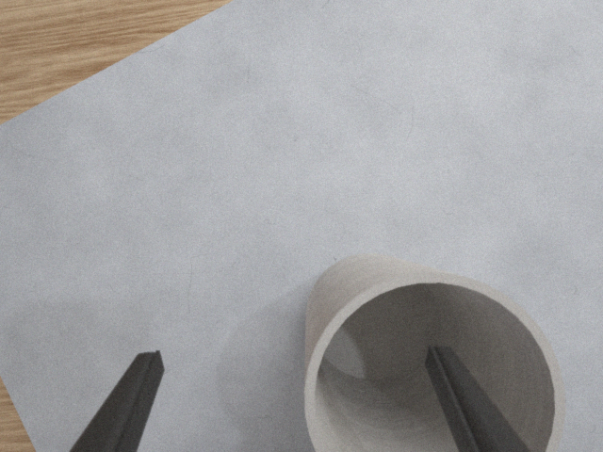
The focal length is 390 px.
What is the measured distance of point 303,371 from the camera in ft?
0.749

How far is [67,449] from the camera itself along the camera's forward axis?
0.753 feet

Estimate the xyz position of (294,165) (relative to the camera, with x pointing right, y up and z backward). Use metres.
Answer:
(-0.004, 0.037, -0.231)

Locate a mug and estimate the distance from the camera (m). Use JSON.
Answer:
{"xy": [391, 354], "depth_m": 0.224}

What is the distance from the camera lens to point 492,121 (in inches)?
9.04

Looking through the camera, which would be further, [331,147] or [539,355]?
[331,147]

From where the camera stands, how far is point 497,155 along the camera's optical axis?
22.9cm

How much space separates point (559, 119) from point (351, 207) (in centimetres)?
13.1

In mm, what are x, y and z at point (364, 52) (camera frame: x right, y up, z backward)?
(38, 104, -231)

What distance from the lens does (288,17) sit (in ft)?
0.763

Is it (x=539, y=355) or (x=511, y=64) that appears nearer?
(x=539, y=355)

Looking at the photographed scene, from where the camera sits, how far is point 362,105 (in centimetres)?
23.1

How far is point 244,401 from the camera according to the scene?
22.9cm

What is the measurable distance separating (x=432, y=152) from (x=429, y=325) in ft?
0.332

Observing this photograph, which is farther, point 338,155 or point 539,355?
point 338,155

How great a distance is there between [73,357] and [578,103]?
33.6 cm

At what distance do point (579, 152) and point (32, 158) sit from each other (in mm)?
328

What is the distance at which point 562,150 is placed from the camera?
0.229 meters
